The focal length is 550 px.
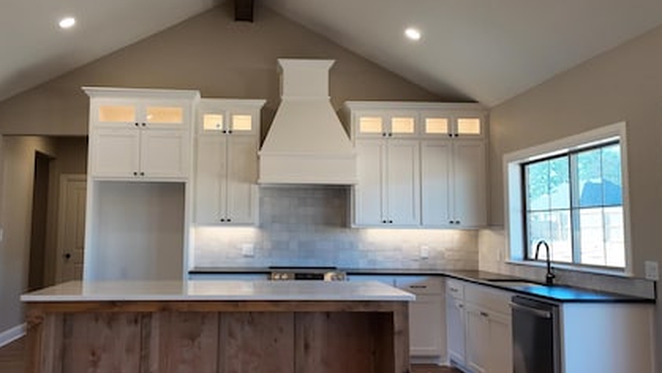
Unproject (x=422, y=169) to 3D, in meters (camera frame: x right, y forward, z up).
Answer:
(0.94, 5.86, 0.17)

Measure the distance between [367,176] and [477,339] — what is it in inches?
74.0

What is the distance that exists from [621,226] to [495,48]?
5.73ft

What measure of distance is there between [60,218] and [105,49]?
2.76 metres

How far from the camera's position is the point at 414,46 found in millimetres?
5424

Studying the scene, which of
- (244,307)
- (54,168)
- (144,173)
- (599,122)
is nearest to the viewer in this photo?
(244,307)

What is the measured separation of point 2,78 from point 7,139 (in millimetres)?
827

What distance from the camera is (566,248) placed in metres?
4.79

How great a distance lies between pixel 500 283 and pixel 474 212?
1.38 metres

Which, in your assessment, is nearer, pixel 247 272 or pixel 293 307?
pixel 293 307

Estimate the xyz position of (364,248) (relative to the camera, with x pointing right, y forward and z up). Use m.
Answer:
(0.35, 6.08, -0.68)

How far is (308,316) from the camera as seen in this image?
3817 millimetres

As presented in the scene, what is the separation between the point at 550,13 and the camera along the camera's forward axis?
13.3 feet

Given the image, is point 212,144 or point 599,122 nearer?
point 599,122

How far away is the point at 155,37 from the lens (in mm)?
5895

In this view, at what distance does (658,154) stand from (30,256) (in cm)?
673

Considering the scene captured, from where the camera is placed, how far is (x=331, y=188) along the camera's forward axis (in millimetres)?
6081

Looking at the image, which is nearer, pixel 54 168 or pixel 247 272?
pixel 247 272

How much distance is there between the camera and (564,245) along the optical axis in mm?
4815

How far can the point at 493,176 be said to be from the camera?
230 inches

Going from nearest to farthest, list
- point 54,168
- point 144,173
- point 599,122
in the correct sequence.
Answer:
point 599,122 → point 144,173 → point 54,168

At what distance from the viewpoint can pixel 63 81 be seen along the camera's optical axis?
5.69 m

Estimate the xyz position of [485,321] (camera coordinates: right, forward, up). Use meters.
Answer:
(1.27, 4.77, -1.12)
